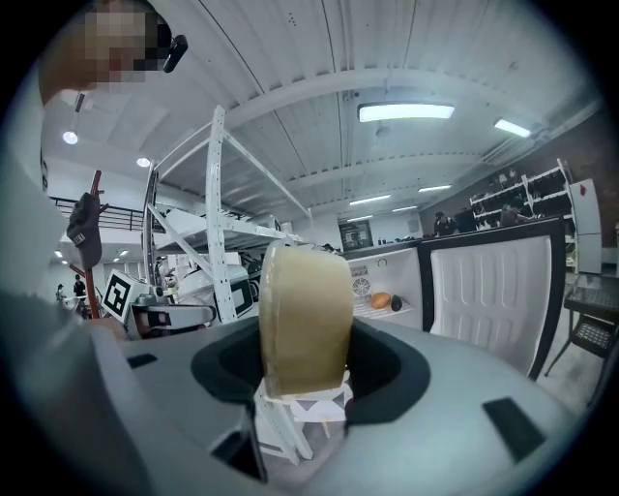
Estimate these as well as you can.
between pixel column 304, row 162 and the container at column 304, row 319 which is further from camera pixel column 304, row 162
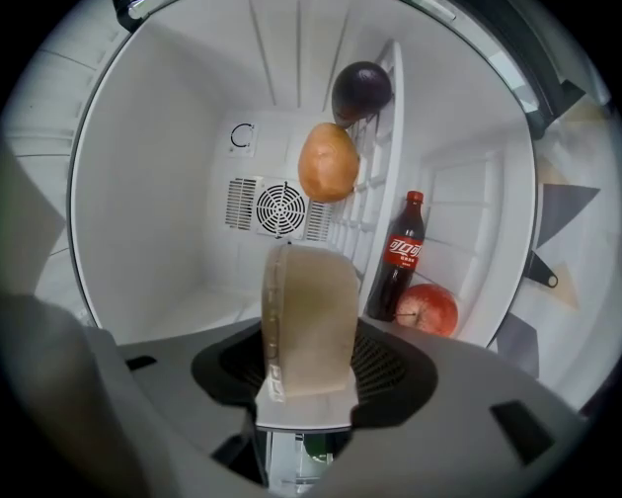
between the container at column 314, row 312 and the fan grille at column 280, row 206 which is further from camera the fan grille
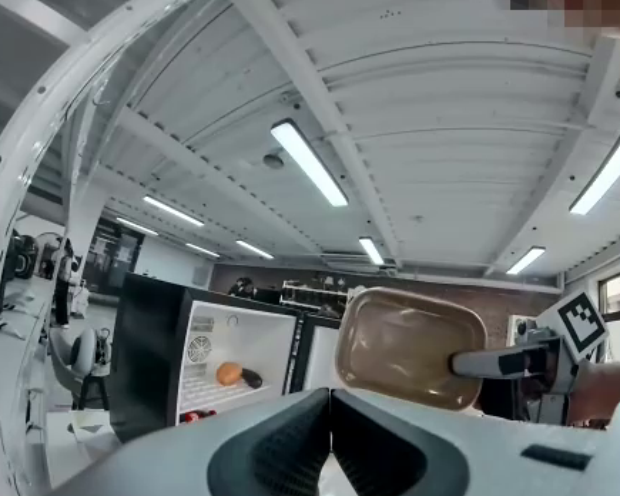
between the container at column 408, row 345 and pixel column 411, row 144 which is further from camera pixel column 411, row 144
